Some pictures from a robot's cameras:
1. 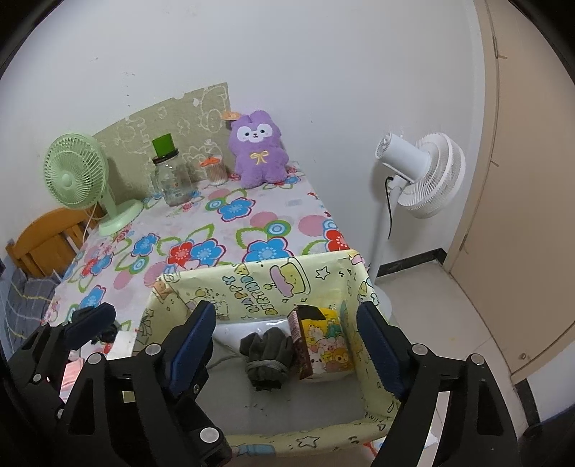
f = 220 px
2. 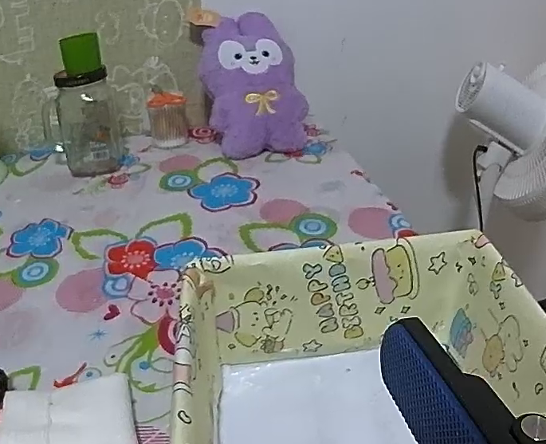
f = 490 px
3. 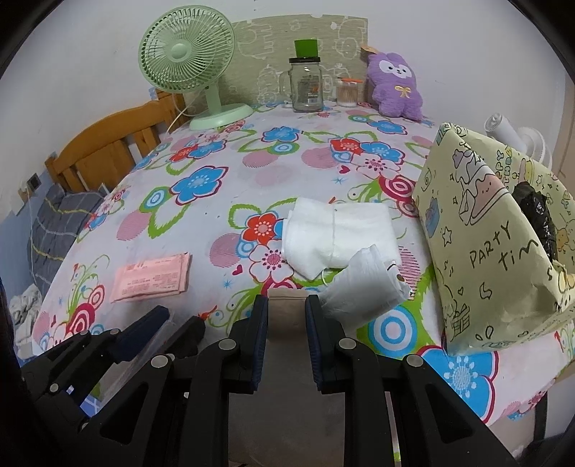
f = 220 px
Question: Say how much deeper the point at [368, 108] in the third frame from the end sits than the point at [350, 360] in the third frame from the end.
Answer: about 401 millimeters

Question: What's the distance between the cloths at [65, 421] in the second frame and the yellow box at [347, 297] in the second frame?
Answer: about 193 millimeters

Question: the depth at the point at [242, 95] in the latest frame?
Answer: about 540 millimeters

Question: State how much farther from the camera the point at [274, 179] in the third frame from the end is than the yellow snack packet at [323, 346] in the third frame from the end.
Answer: about 351 millimeters

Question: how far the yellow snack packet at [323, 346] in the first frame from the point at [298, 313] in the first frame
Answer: about 42 millimeters

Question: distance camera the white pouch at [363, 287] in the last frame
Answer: about 106 millimeters

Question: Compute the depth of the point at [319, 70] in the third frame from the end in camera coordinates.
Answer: about 487 millimeters

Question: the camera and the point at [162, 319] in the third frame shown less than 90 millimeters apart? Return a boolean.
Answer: false

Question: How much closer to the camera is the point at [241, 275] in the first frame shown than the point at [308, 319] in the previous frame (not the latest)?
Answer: 119 millimeters

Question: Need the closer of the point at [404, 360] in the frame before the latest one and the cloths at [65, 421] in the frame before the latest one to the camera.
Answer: the point at [404, 360] in the frame before the latest one

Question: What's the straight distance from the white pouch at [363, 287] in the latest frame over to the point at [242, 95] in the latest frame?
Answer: about 664 millimeters

